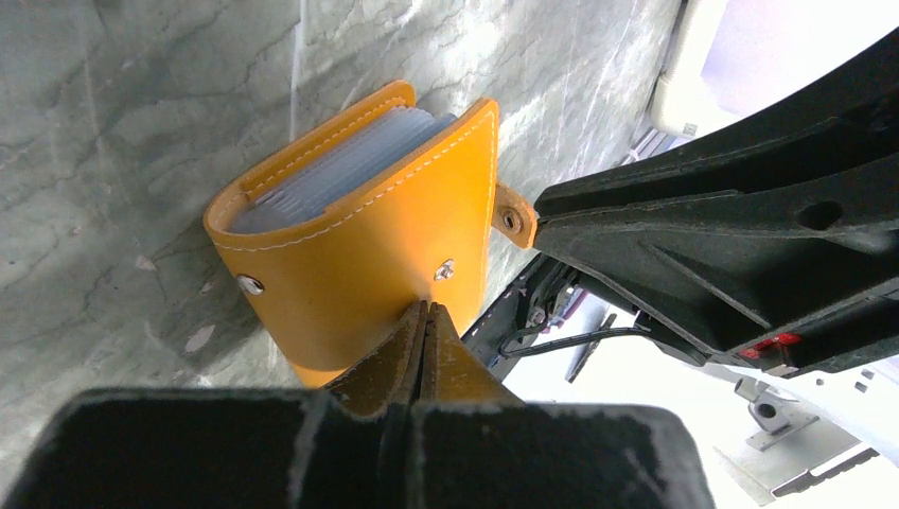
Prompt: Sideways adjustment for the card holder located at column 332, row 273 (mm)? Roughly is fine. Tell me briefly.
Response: Just about 21 millimeters left.

